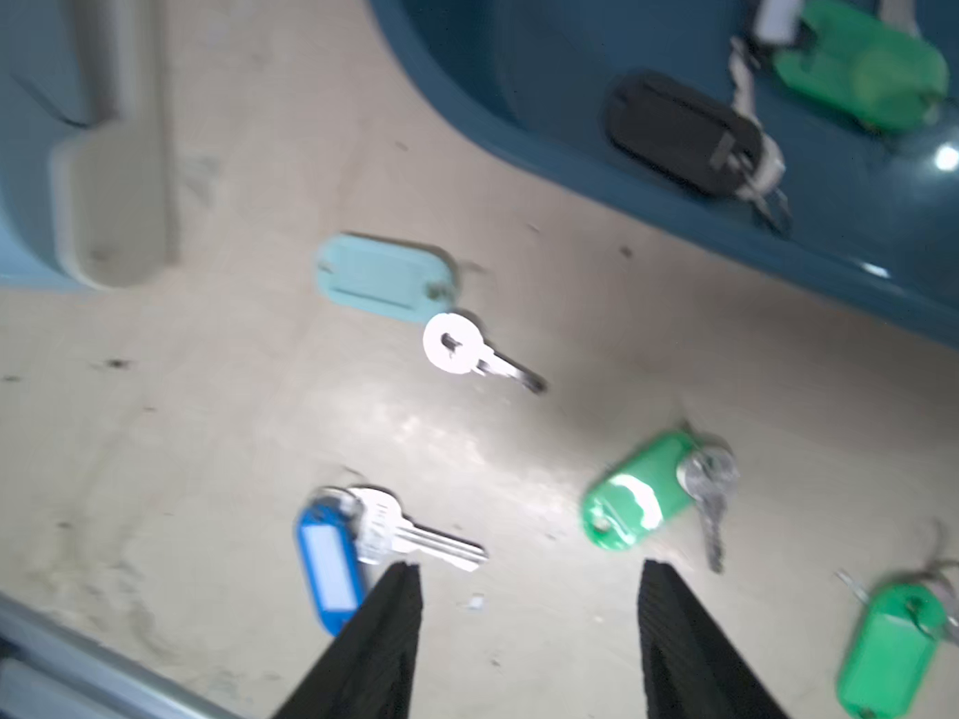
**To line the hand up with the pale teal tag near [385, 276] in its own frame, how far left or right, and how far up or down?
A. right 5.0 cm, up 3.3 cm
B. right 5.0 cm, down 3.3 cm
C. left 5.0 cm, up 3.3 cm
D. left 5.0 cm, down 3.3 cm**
C.

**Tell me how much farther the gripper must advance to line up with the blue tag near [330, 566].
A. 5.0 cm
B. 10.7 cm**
A.

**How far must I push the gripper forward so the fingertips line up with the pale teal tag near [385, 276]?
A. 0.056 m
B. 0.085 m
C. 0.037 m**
B.

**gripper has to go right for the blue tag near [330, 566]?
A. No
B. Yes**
A.

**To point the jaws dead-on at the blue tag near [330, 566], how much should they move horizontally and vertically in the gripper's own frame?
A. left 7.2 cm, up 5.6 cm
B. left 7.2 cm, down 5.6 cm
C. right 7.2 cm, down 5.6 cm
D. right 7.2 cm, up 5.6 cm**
B.

